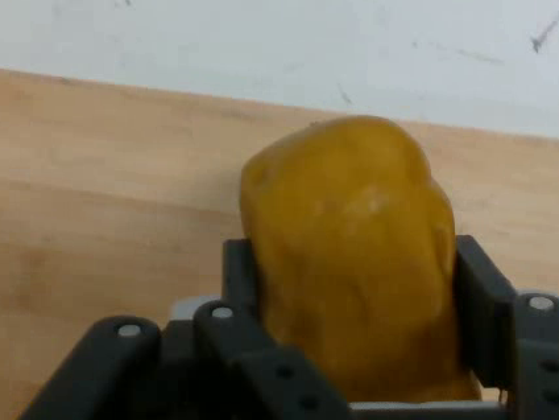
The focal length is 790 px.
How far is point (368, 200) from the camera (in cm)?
17.4
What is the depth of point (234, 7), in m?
0.34
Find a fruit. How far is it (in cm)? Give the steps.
Pixel: (352, 243)
Endpoints: (261, 282), (454, 252)
Size in the image = √((454 - 261)² + (282 - 252)²) = 195 px
Physical size ≈ 4.3 cm
Distance from the camera = focal length · physical size / size in the image = 790 · 4.3 / 195 = 17.4 cm
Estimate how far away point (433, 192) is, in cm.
18.3
